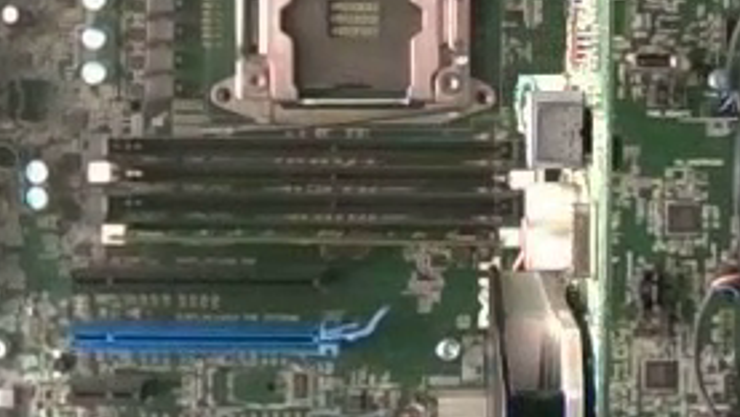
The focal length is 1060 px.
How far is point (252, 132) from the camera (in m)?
0.383
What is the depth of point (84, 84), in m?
0.382
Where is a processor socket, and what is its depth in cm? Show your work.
Position in the image: (351, 1)
Edges: (239, 18), (468, 18)
Size in the image = 468 − 239 = 229 px
Physical size ≈ 8.3 cm
Depth = focal length × physical size ÷ size in the image = 1060 × 8.3 ÷ 229 = 38.4 cm
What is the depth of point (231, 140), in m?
0.382
